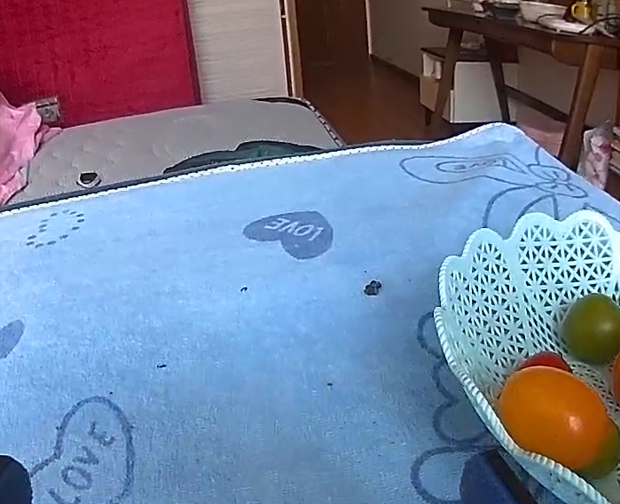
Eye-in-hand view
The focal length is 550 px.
**Question:** distance from camera to point (379,461)?
**Answer:** around 221 millimeters

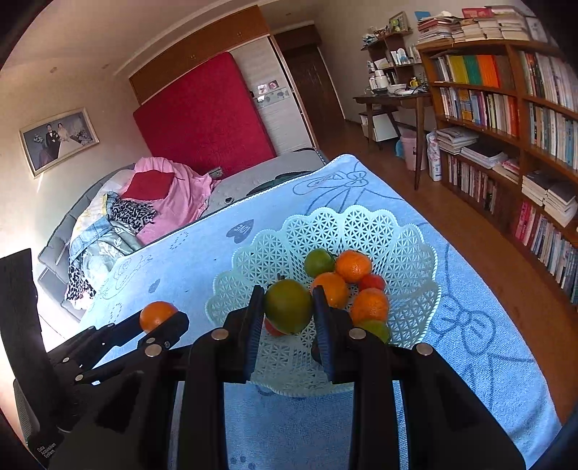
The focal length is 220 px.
**Question:** distance from camera to point (375,300)?
**Answer:** around 162 millimeters

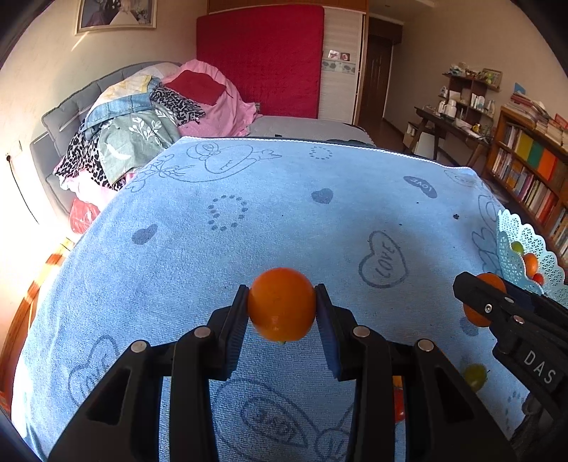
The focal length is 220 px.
**Question:** distance from camera to point (279,199)?
**Answer:** around 281 millimeters

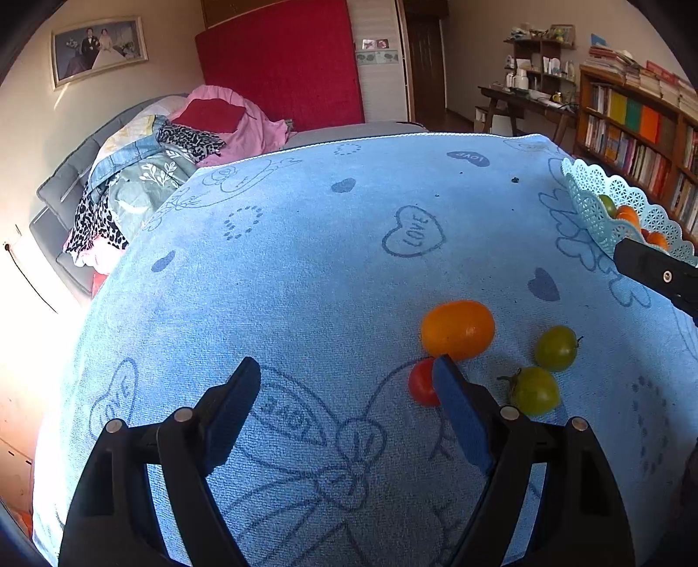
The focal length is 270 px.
**Question:** distance from camera to point (231,277)?
**Answer:** around 221 millimeters

